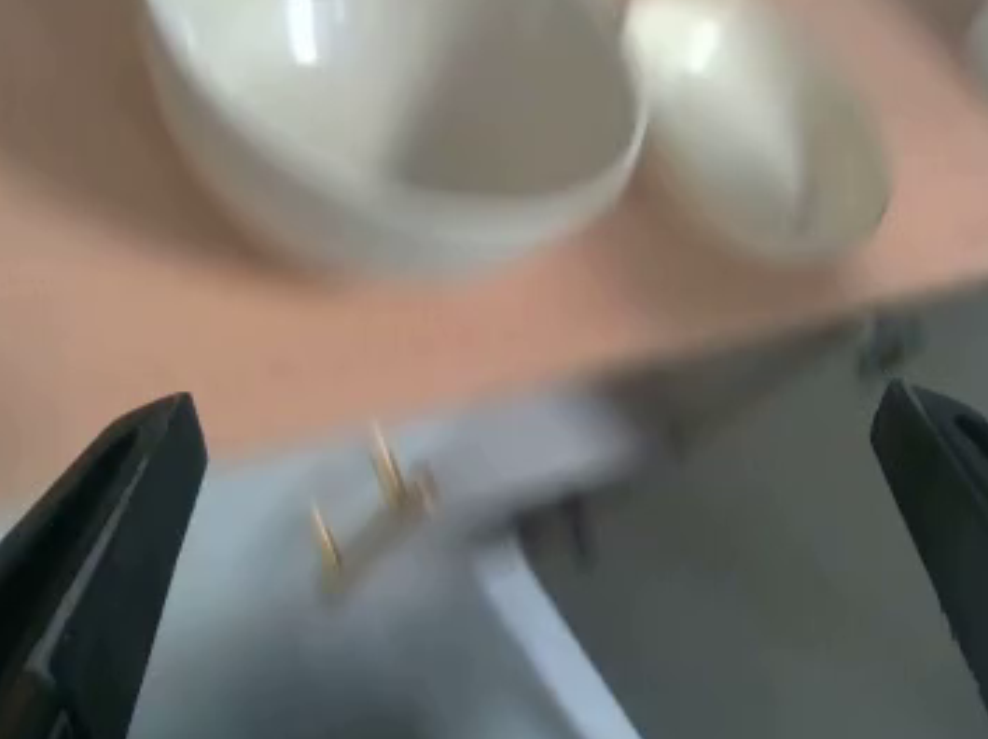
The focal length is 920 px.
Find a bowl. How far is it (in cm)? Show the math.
Location: (768, 158)
Opposite edges: (633, 1), (852, 245)
Apparent size = √((852 - 633)² + (245 - 1)²) = 328 px
True size ≈ 13.6 cm
Distance from the camera = focal length × true size / apparent size = 920 × 13.6 / 328 = 38.1 cm
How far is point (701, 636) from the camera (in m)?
0.73
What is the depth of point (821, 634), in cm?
62.7
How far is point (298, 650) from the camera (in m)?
1.01
